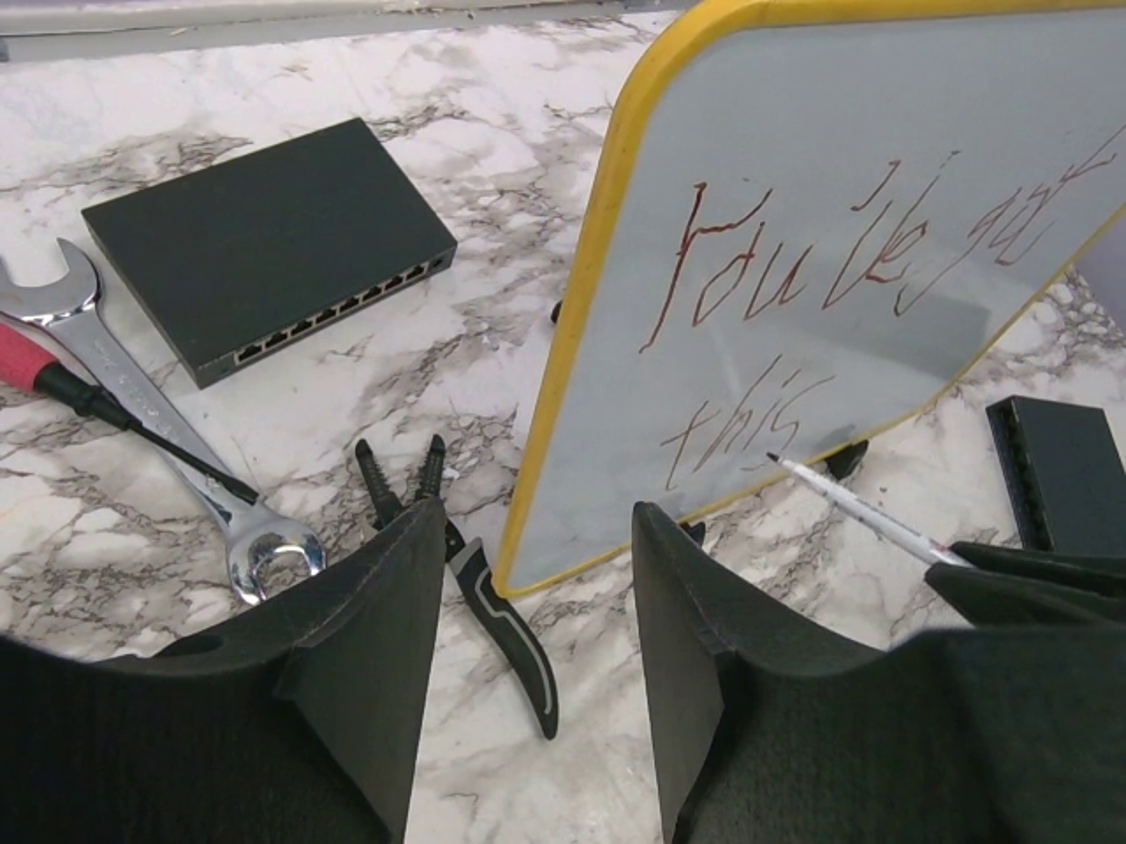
Which is closer: the wrench near (60,308), the whiteboard near (838,203)? whiteboard
Please tell me the depth of the red-handled screwdriver near (29,368) as seen from the camera. (Unit: inches) Roughly is fine. 12
how far is it the red-handled screwdriver near (29,368) to the black box near (243,254)
(Unit: inches) Roughly is fine. 4
